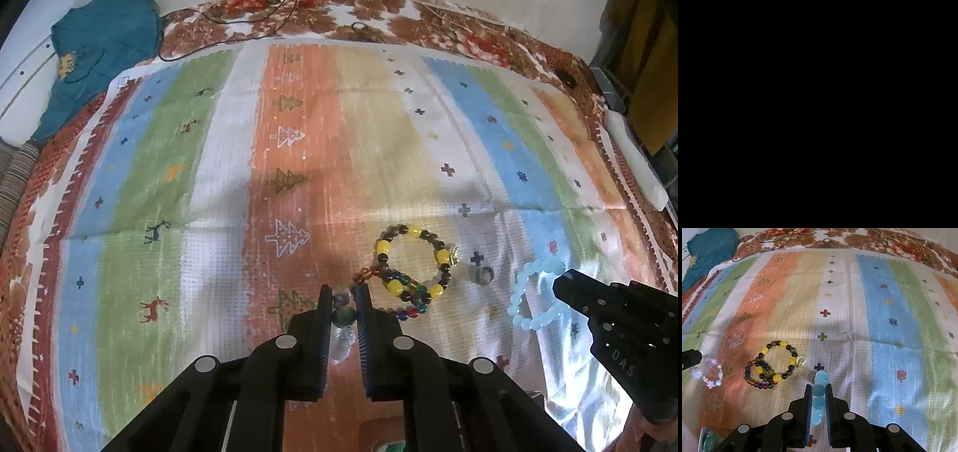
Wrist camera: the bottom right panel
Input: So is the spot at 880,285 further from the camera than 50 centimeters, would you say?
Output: no
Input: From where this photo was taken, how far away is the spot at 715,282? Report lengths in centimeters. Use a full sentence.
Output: Measured from the camera, the spot at 715,282 is 45.2 centimeters away.
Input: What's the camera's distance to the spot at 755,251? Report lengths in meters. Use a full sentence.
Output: From the viewpoint of this photo, the spot at 755,251 is 0.556 meters away.
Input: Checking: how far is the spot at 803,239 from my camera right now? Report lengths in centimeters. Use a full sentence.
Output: Along the camera's viewing axis, the spot at 803,239 is 54.4 centimeters out.
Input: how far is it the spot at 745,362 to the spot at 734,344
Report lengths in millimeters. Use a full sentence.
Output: The spot at 745,362 and the spot at 734,344 sit about 61 millimeters from each other.
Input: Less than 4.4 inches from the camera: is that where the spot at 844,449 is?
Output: no
